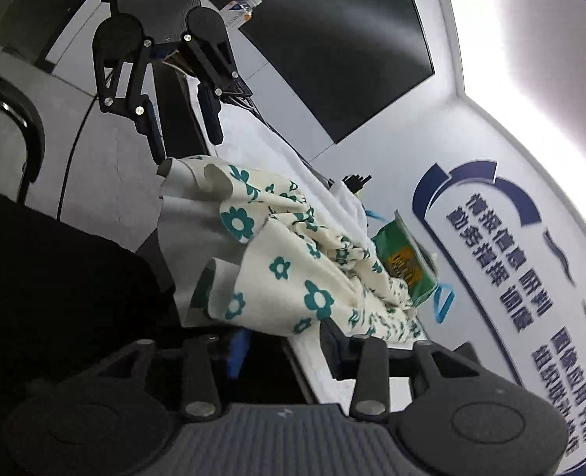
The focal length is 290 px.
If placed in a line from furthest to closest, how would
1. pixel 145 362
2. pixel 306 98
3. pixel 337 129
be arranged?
pixel 337 129
pixel 306 98
pixel 145 362

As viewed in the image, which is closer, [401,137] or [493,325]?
[493,325]

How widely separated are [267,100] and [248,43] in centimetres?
55.6

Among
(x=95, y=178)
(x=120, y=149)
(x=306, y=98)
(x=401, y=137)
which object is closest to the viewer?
(x=95, y=178)

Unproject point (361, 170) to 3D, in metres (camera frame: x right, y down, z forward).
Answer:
(0.798, -0.801, 3.283)

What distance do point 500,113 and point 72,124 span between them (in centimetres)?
380.0

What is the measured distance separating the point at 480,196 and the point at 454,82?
143.9 centimetres

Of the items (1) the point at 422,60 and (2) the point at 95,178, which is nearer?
(2) the point at 95,178

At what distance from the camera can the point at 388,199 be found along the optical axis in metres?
3.079

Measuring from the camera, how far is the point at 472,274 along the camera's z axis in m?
2.432

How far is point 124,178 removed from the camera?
1.269 m

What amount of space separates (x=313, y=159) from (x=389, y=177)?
904 mm

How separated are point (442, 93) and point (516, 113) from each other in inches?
37.52

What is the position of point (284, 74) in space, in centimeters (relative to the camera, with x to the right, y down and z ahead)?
(-6.3, -131.0, 205.9)

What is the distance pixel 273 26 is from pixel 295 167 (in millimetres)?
1762

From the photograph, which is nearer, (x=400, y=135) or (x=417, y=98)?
(x=417, y=98)

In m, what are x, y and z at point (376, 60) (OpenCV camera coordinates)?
(0.768, -1.633, 2.223)

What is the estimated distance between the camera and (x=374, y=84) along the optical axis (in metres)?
2.437

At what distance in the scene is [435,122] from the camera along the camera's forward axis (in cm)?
300.4

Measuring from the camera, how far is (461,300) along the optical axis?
2424mm

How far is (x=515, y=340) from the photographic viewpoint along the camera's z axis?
79.78 inches

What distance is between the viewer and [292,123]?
248.6 centimetres

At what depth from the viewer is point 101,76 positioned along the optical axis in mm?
167
